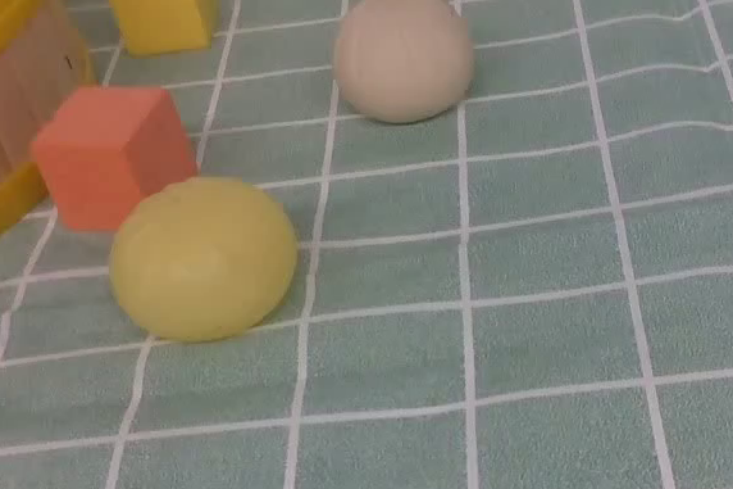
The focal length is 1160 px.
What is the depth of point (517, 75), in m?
0.436
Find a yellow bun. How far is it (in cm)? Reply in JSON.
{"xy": [204, 259], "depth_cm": 33.0}
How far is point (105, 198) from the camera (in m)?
0.387
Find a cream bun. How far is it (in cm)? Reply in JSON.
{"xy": [401, 54], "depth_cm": 39.8}
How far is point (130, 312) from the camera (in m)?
0.347
